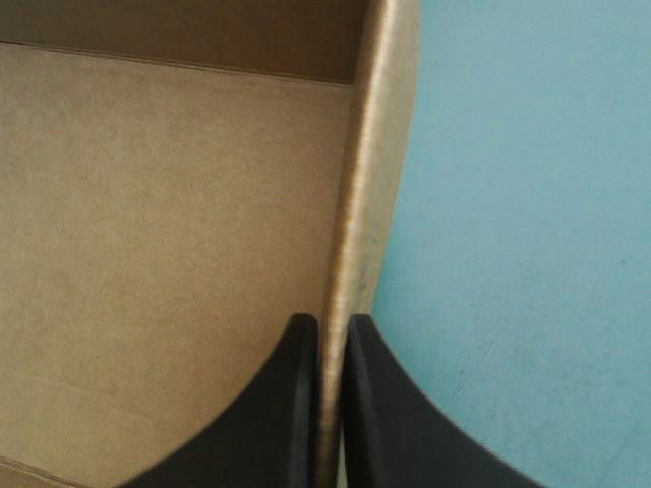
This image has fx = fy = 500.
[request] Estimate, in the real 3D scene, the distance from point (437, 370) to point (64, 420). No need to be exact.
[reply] roughly 19 cm
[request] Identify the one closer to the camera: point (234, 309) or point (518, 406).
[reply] Going with point (234, 309).
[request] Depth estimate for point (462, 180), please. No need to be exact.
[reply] Maybe 32 cm.
